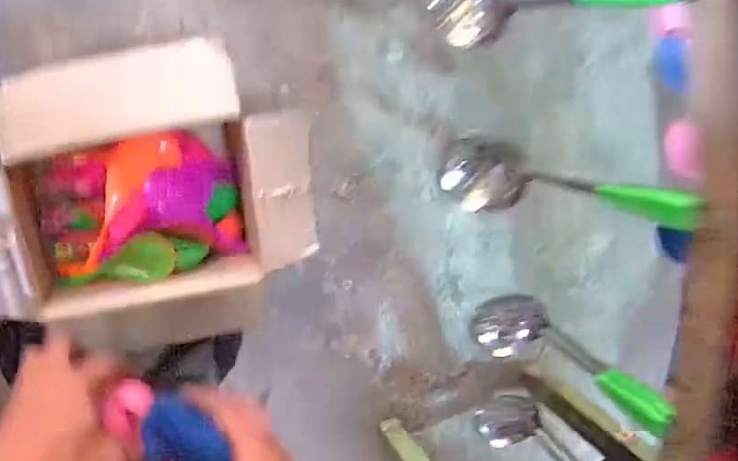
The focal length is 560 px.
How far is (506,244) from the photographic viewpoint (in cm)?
104.1

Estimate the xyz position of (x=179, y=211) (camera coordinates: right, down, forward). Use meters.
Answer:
(-0.251, -0.027, 0.717)

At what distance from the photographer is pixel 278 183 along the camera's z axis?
734 millimetres

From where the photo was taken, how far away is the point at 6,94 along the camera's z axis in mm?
557

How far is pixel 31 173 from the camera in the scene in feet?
2.175

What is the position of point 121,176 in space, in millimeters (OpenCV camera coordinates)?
(-320, -75, 681)

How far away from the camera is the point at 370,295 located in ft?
3.201

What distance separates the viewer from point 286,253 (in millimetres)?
754

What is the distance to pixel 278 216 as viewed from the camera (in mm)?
732

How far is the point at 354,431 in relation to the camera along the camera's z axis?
102.4 cm

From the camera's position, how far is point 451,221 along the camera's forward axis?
0.987 meters
